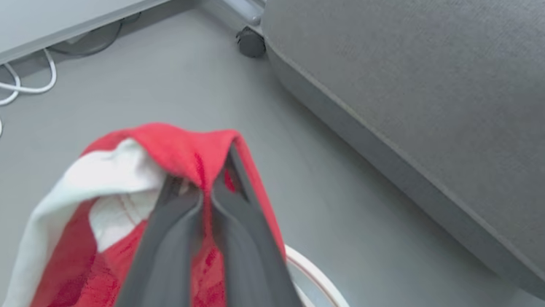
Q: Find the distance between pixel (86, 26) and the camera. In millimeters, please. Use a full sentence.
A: Seen from the camera, pixel (86, 26) lies at a depth of 537mm.
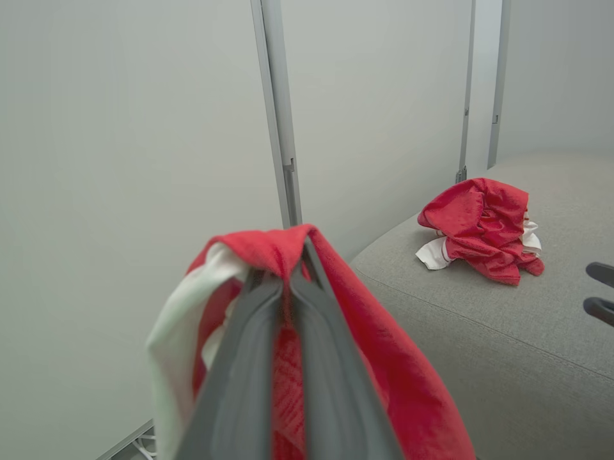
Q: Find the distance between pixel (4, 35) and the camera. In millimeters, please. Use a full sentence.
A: Seen from the camera, pixel (4, 35) lies at a depth of 355mm.
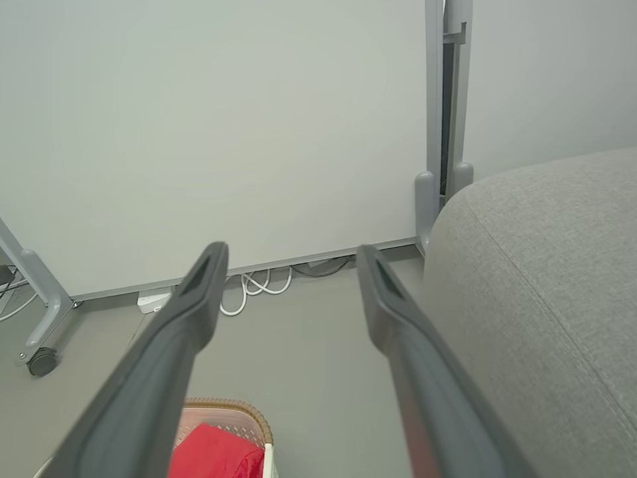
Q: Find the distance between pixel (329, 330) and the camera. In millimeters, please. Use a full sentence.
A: Seen from the camera, pixel (329, 330) lies at a depth of 698mm.
